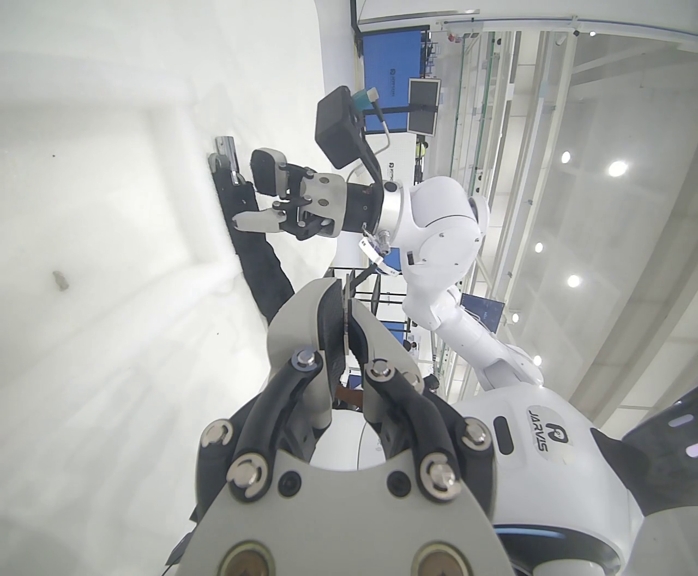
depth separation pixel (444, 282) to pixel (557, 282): 3.719 m
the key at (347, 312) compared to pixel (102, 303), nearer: the key at (347, 312)
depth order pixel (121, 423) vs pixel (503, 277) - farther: pixel (503, 277)
